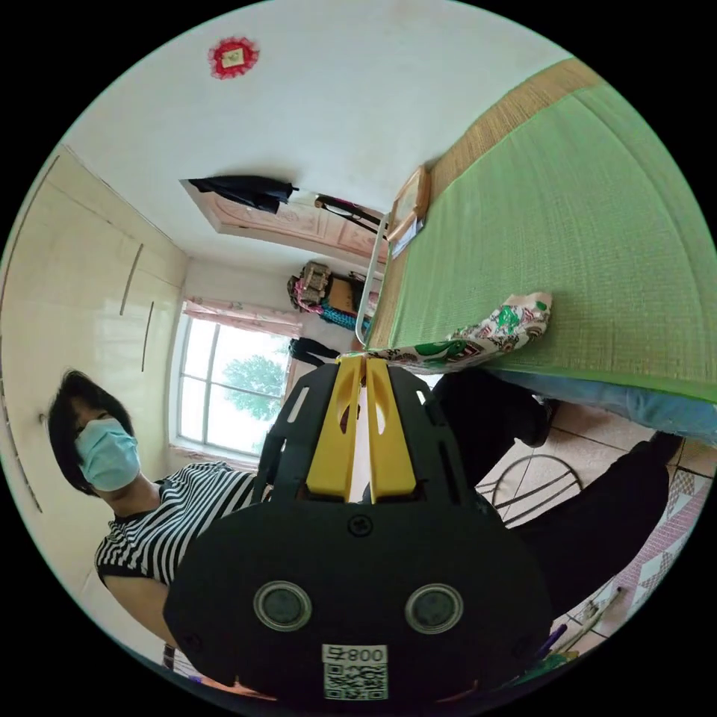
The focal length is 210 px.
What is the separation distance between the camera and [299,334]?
3.02m

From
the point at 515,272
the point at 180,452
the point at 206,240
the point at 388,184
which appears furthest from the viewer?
the point at 180,452

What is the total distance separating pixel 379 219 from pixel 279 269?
6.292ft

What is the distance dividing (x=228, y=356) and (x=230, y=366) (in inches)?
6.53

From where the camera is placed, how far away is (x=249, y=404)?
3237 mm

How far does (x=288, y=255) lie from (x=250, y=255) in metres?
0.62

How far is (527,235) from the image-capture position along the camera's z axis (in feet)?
0.90

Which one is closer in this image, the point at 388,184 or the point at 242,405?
the point at 388,184

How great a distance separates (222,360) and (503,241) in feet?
12.45

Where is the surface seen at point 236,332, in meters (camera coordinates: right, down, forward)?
(-2.037, -0.523, 3.068)

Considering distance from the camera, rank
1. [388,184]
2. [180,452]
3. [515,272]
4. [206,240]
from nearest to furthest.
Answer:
[515,272], [388,184], [206,240], [180,452]

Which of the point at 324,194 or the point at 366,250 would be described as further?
the point at 366,250

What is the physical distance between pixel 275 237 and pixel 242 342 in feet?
6.12

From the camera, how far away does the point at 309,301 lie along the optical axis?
92.11 inches

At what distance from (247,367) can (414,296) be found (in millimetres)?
3212

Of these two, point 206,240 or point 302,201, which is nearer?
point 302,201

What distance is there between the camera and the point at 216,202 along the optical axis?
132.0 cm

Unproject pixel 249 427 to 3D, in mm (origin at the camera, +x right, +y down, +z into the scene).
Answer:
(-1950, 1096, 3271)

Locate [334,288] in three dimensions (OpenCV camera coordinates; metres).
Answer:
(-0.320, -0.945, 2.502)

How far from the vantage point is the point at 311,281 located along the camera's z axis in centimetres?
228.9

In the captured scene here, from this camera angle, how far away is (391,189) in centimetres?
96.7

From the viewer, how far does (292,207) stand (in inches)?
54.74

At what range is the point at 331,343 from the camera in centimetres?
317.9
